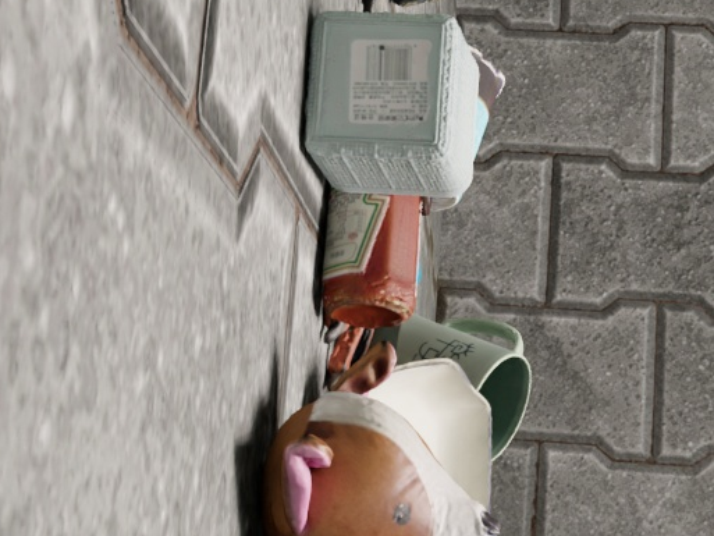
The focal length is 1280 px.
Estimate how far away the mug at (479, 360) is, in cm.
91.0
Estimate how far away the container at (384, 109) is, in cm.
71.9
